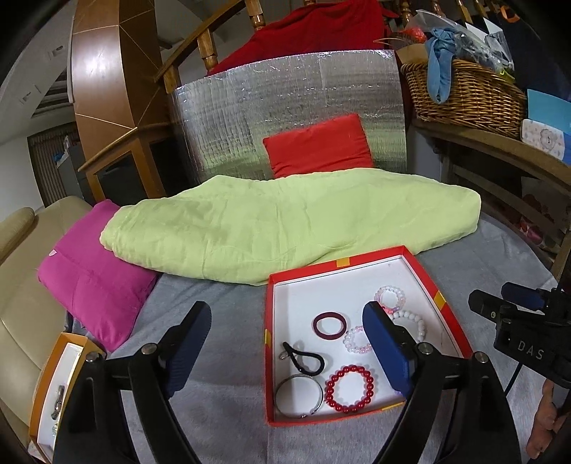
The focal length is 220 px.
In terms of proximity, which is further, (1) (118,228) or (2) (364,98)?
(2) (364,98)

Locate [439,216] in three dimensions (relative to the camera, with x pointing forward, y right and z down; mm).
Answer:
(375, 324, -61)

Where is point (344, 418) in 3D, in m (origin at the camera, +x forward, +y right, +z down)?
(0.174, 0.064, 0.187)

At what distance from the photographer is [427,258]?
37.7 cm

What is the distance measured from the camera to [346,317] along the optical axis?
0.314 meters

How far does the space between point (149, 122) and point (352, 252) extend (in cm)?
93.4

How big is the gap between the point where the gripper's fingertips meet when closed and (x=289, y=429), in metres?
0.197

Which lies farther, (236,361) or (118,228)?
(118,228)

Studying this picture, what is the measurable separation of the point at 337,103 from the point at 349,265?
0.727 metres

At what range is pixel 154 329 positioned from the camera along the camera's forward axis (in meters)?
0.359

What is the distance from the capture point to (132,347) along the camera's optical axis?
32.3 cm

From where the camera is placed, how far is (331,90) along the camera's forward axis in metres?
0.720

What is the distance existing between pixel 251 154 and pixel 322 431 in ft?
3.173

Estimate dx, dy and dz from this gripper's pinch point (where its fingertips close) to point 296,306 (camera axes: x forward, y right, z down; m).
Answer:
(0.229, 0.019, 0.068)

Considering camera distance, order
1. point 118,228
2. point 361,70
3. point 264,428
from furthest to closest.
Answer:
point 361,70
point 118,228
point 264,428

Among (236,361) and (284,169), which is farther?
(284,169)

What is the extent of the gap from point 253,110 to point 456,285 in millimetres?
910

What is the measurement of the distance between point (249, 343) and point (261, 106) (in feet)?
2.824

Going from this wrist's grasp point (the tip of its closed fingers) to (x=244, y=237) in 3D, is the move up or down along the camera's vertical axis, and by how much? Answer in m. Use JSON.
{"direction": "up", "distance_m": 0.048}

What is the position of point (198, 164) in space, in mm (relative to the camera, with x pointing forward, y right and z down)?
(901, -395, -369)

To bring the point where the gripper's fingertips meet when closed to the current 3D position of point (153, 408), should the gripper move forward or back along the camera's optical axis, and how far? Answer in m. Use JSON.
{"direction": "back", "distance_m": 0.088}

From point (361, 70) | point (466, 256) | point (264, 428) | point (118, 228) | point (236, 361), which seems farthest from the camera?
point (361, 70)

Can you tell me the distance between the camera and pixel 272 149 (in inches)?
33.17

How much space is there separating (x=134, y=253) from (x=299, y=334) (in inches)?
14.61

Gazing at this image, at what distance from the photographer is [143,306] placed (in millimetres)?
422

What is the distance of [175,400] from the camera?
0.778 feet

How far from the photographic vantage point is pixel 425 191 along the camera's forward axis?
415 millimetres
